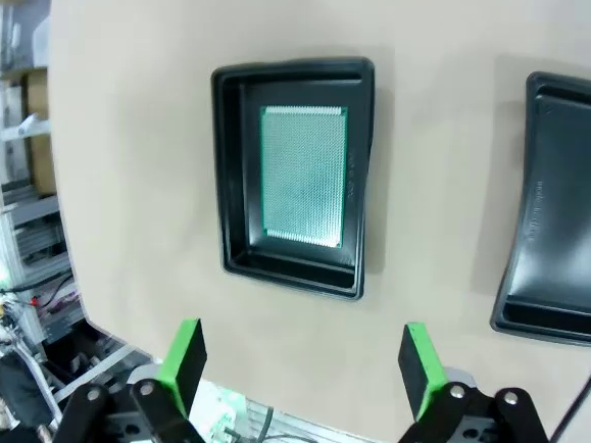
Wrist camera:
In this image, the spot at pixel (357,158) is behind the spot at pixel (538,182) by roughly 6.1 centimeters.
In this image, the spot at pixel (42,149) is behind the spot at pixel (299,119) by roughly 111.8 centimeters.
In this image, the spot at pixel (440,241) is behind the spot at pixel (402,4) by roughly 4.0 centimeters.
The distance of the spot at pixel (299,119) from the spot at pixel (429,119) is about 10.8 centimeters.
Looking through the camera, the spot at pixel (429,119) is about 25.6 centimeters away.
